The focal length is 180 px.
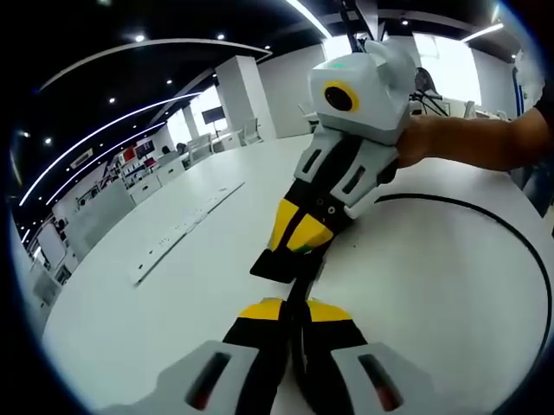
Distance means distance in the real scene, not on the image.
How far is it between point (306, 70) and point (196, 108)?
406.2 cm

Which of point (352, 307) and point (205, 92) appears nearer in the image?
point (352, 307)

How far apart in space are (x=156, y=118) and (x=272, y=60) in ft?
15.99

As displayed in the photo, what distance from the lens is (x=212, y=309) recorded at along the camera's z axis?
13.8 cm

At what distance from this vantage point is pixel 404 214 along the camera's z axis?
17.6cm

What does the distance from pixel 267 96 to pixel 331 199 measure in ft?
17.99

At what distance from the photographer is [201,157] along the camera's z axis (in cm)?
229.9

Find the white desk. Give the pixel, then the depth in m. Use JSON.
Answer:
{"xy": [156, 303], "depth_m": 0.151}

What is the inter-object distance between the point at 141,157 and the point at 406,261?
552.9 centimetres

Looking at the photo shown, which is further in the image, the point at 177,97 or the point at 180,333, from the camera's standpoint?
the point at 177,97

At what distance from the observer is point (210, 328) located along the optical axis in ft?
0.40

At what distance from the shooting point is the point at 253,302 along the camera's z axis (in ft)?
0.46

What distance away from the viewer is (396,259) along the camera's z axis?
13.5 cm

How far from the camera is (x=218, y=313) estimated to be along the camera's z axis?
13.4 centimetres

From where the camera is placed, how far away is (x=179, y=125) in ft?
17.91

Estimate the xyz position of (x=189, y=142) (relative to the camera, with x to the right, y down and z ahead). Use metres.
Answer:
(-1.366, -0.954, 2.057)

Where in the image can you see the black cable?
(487, 213)

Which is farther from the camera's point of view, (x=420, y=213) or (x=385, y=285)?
(x=420, y=213)

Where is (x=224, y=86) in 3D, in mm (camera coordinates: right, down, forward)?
(-1590, -3051, 3432)
